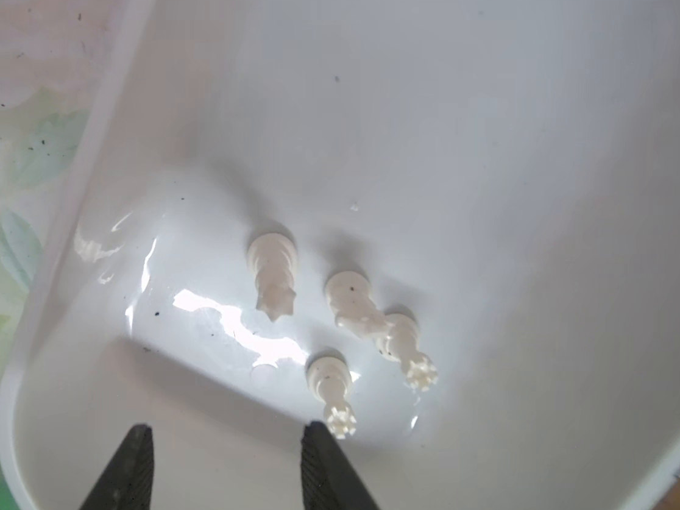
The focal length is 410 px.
Which has the larger depth value, the surface at x=460, y=292 or the white tray at x=451, y=54? surface at x=460, y=292
Which has the larger depth value, the surface at x=322, y=446 or the surface at x=86, y=426? surface at x=86, y=426
Which has the larger depth value, the surface at x=298, y=5 or the surface at x=498, y=379? surface at x=498, y=379
What's the range from the camera to the surface at x=303, y=124, in cm? 15.0
What is the Euclidean distance between the white tray at x=451, y=54 and the surface at x=322, y=446, in cm? 12.7
